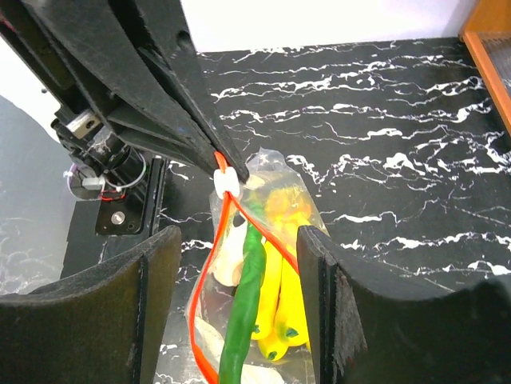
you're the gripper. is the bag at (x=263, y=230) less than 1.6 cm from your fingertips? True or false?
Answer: false
